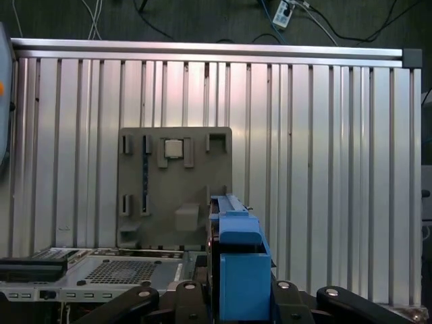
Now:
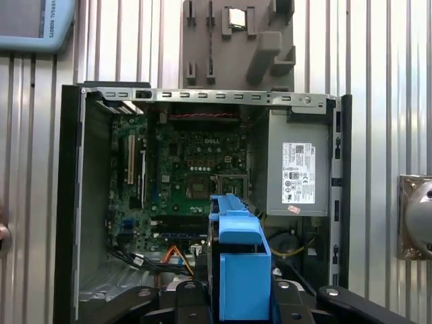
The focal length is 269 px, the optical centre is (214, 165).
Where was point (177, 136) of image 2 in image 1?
hidden
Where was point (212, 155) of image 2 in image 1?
hidden
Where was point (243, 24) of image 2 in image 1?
[180, 154]
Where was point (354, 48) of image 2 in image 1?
[295, 174]
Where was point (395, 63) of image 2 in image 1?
[337, 188]
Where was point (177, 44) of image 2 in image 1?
[114, 172]
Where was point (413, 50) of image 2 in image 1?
[355, 176]
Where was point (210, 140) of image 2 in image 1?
hidden
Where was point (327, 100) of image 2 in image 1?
hidden
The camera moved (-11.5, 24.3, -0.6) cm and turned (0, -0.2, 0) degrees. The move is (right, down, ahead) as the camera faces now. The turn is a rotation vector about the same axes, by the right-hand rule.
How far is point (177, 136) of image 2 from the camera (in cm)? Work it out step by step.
In image 1: hidden, so can't triangulate
Estimated depth ≈ 48.3 cm
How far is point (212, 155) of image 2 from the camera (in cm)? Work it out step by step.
In image 1: hidden, so can't triangulate
Estimated depth ≈ 48.3 cm
